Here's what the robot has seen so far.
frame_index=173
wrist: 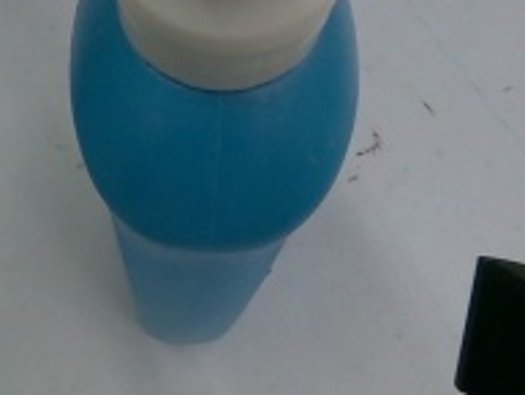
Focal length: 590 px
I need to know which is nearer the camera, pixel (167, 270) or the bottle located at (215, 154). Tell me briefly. The bottle located at (215, 154) is closer to the camera.
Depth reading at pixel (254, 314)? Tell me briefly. About 25.5 centimetres from the camera.
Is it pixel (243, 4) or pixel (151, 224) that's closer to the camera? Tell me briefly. Pixel (243, 4), it seems.
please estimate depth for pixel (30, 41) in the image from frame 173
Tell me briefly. It's roughly 28.2 centimetres from the lens.
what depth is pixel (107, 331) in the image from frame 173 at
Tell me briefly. Its depth is about 24.2 centimetres.
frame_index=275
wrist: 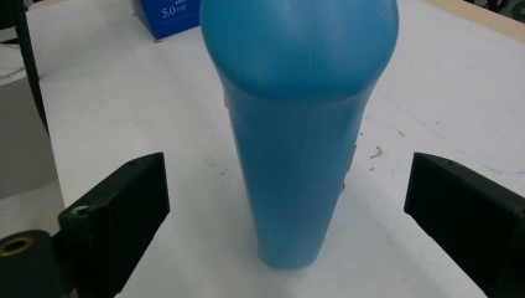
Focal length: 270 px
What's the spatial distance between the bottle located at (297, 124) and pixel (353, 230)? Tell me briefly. ~15.3 centimetres
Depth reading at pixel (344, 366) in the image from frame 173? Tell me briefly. 25.4 centimetres, roughly.
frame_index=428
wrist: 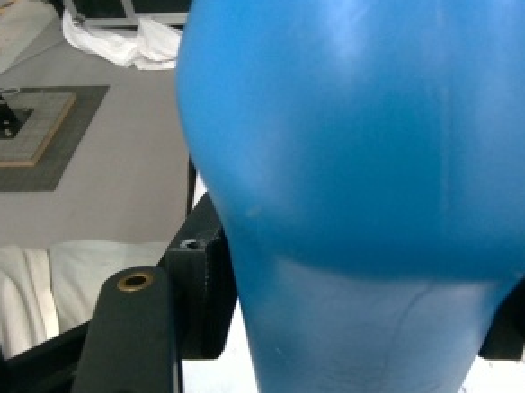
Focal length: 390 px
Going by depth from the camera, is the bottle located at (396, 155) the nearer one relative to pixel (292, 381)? yes
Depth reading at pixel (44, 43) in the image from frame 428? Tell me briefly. Estimated at 203.5 centimetres.
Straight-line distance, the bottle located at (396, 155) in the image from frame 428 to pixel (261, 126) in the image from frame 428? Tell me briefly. I'd say 1.5 centimetres.
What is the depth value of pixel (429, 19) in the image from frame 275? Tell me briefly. Its depth is about 36.1 centimetres.
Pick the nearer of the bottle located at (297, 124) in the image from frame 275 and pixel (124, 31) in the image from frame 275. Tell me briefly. The bottle located at (297, 124) in the image from frame 275, I think.
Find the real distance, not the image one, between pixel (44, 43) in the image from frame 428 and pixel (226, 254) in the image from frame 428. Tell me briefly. 236.2 centimetres
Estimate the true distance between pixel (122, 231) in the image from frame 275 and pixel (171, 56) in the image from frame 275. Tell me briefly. Around 30.6 centimetres.
